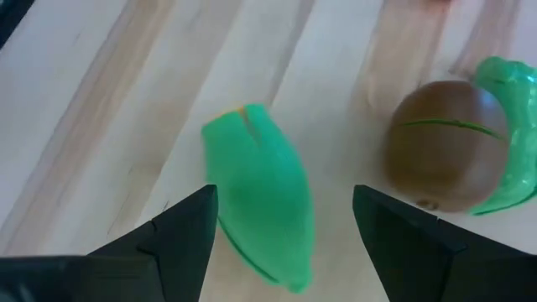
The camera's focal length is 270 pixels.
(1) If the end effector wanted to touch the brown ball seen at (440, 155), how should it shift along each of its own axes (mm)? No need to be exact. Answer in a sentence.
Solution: To bring the fingertips to the brown ball seen at (440, 155), the gripper must move 65 mm right, 12 mm up and 15 mm forward.
